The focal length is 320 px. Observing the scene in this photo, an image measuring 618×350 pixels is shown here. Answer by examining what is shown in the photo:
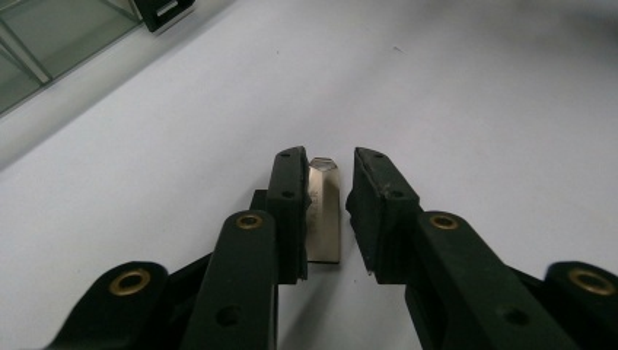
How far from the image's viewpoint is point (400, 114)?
0.458 feet

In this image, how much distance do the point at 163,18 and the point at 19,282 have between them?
0.116 meters

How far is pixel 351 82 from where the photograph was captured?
145 mm

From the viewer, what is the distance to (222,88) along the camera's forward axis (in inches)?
5.38

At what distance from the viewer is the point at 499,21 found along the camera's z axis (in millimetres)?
178

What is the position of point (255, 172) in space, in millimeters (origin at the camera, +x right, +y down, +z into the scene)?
(-20, -1, 120)

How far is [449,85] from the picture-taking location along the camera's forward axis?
5.94 inches

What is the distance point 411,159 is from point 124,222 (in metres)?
0.110

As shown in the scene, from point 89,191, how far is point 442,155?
13.5cm

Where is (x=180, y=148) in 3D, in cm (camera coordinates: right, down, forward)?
(-5.0, -1.0, 12.2)

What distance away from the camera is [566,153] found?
139 mm

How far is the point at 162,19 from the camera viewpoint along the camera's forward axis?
14.1 centimetres

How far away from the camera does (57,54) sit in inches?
4.86

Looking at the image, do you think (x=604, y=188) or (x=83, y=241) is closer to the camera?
(x=83, y=241)

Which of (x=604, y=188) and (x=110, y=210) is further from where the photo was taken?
(x=604, y=188)

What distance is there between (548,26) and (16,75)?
258 millimetres
